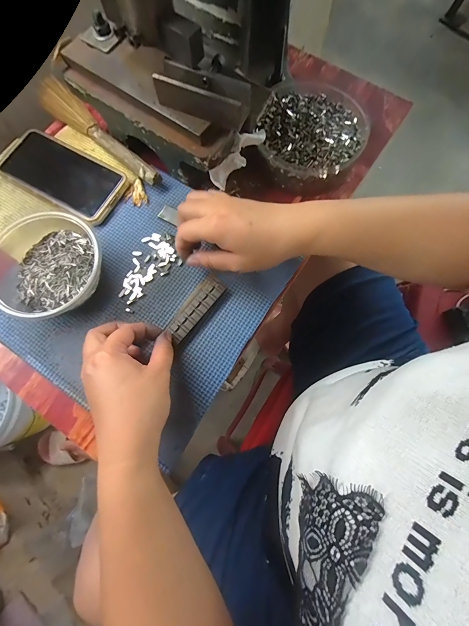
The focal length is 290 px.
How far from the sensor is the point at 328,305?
524 millimetres

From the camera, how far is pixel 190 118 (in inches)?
11.71

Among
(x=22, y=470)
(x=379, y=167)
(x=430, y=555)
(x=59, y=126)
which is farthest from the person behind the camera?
(x=379, y=167)

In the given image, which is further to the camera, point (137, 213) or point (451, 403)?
point (137, 213)

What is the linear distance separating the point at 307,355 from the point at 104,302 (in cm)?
40.7

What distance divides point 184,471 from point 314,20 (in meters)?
1.274

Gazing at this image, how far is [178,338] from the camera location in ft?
0.999

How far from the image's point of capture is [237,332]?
0.319 metres

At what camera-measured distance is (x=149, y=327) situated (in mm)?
288

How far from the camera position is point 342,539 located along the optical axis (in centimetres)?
16.5

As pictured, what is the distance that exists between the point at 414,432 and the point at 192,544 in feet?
0.678

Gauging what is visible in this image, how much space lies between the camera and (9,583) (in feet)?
2.259

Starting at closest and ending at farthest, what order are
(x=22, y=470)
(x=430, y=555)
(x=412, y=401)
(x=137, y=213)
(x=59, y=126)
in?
(x=430, y=555) < (x=412, y=401) < (x=137, y=213) < (x=59, y=126) < (x=22, y=470)

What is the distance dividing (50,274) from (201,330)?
6.94 inches

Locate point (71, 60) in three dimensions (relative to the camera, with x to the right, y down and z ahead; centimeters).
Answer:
(-18.3, -28.3, 32.4)

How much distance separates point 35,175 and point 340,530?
473 millimetres

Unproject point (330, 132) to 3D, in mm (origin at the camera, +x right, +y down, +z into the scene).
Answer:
(113, -213, 342)

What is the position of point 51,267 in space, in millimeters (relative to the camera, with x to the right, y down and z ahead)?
(-200, -49, 317)

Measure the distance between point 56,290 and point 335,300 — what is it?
0.421 m

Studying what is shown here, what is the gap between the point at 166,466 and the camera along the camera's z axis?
28.6 cm

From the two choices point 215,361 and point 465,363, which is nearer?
point 465,363

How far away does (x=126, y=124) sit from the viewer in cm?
33.3

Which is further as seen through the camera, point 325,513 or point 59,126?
point 59,126
